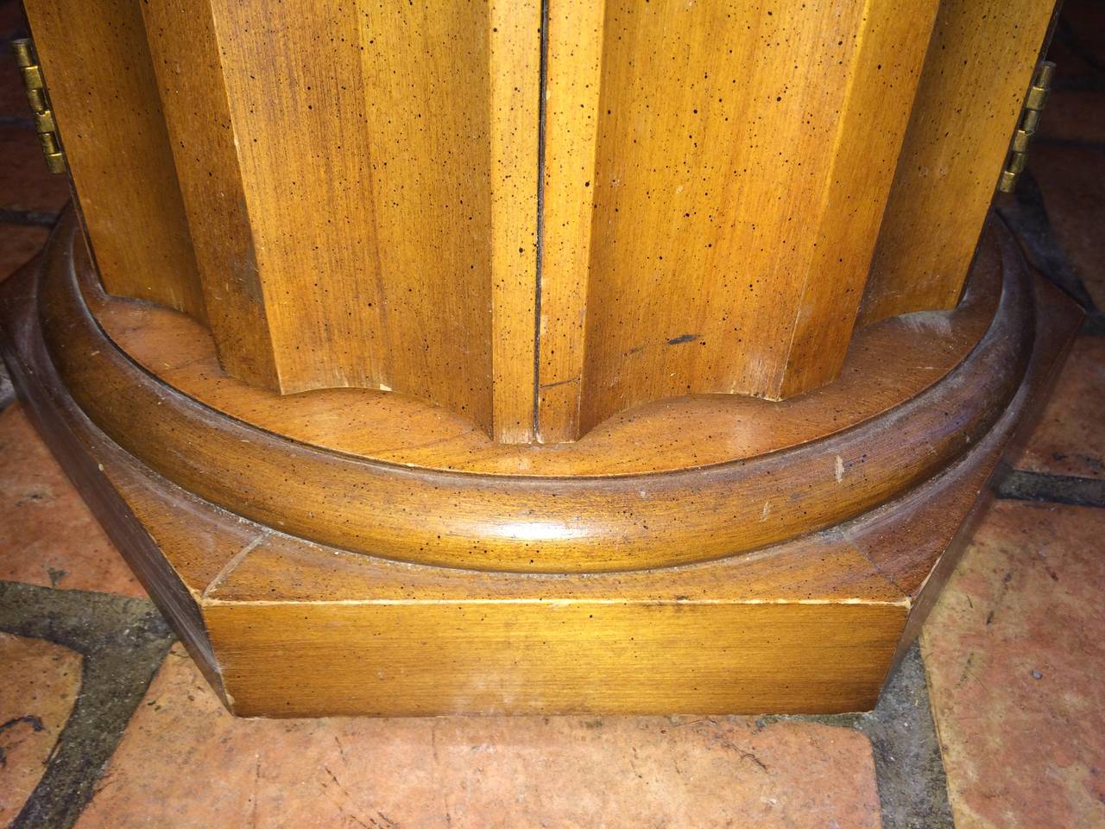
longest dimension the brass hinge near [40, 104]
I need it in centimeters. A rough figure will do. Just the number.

6

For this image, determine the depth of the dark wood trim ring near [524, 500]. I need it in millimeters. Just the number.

637

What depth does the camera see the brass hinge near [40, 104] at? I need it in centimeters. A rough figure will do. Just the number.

68

